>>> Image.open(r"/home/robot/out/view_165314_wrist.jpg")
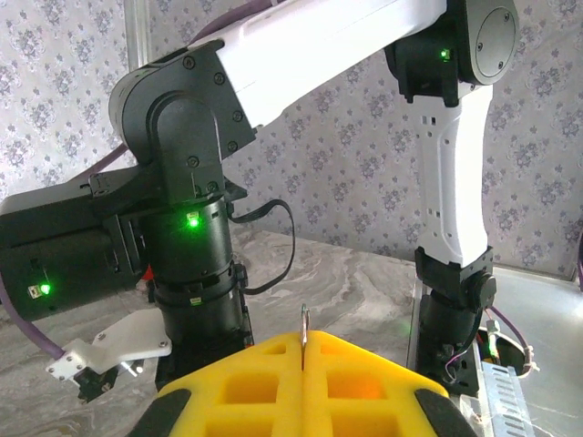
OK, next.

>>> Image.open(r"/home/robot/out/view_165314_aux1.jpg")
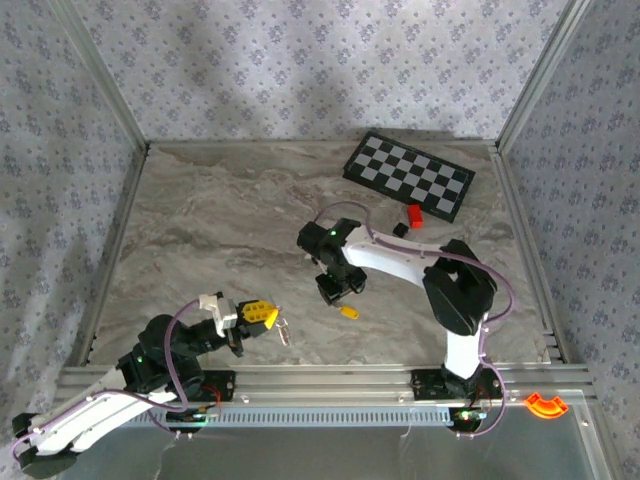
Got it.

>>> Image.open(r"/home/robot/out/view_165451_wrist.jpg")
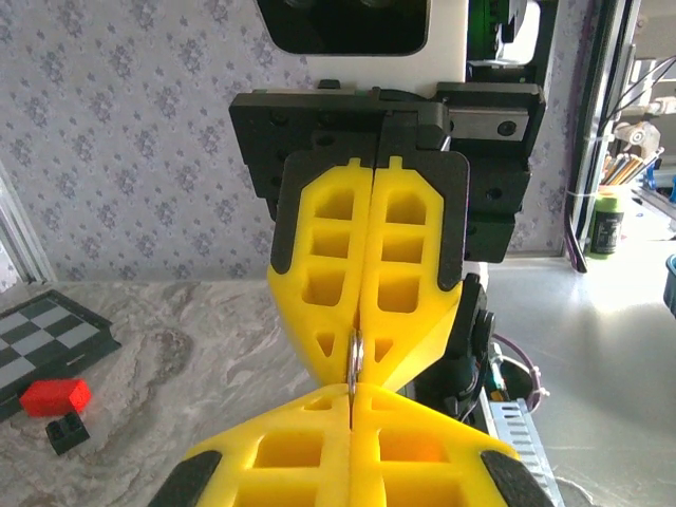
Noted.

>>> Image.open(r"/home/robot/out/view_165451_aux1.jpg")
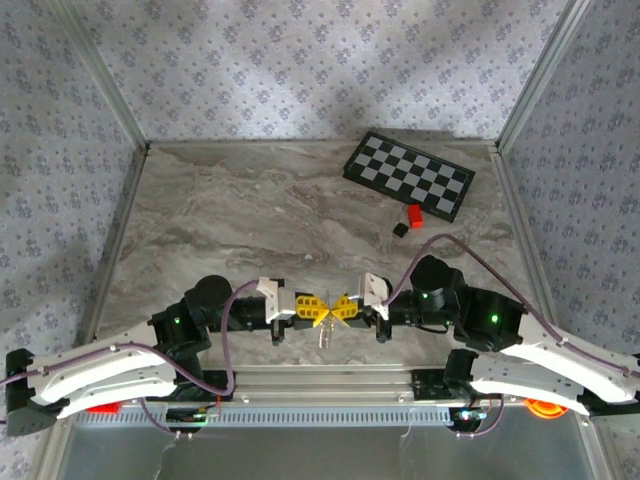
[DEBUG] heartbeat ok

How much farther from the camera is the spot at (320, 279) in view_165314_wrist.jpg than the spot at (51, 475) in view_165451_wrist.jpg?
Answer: 214 millimetres.
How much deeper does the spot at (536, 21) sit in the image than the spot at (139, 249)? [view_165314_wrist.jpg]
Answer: 395 millimetres.
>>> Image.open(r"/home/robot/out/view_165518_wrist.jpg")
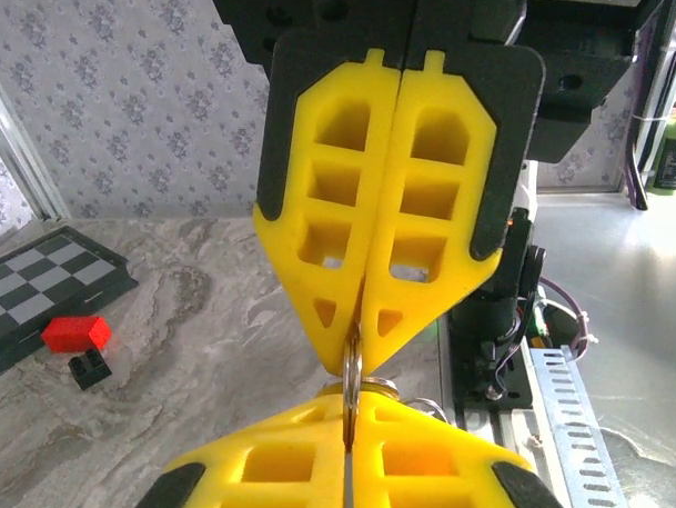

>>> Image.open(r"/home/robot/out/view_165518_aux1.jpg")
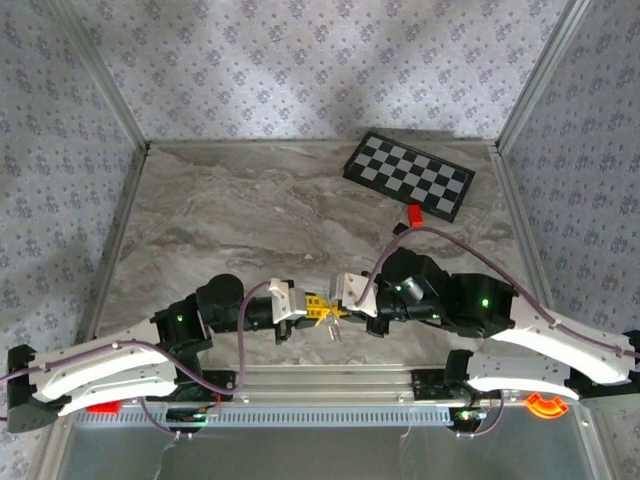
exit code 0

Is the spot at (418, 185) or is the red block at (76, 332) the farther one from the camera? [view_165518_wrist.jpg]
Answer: The red block at (76, 332).
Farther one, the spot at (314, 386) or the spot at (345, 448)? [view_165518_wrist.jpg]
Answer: The spot at (314, 386).
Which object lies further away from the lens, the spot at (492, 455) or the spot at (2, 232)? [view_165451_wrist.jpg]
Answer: The spot at (2, 232).
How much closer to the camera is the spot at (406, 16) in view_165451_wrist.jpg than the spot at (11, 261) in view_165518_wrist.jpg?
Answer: 487 millimetres.
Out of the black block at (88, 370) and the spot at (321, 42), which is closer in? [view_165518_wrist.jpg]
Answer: The spot at (321, 42).
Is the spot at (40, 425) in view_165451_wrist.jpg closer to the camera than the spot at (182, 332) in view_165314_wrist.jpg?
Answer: No.
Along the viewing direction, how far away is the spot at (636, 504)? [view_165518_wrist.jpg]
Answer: 314 millimetres.
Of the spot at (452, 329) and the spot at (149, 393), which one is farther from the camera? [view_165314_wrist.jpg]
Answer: The spot at (452, 329).
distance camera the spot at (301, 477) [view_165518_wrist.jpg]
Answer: 70 millimetres.
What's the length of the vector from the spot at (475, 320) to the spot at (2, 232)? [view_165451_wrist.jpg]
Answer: 870 millimetres.
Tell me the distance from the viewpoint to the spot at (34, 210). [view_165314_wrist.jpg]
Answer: 182 millimetres.
